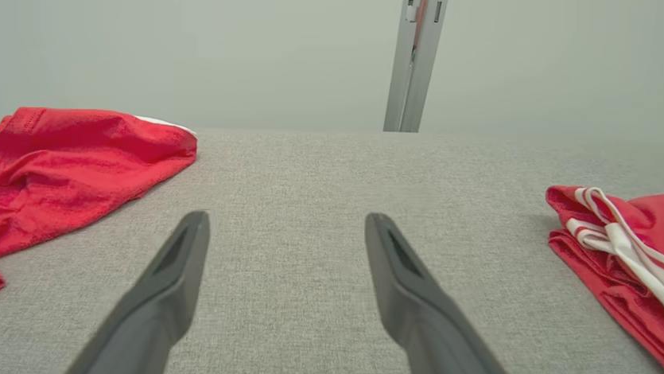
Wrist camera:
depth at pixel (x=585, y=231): 30 centimeters
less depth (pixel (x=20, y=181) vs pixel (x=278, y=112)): pixel (x=20, y=181)
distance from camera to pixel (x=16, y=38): 68 centimeters
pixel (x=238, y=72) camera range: 76 centimeters
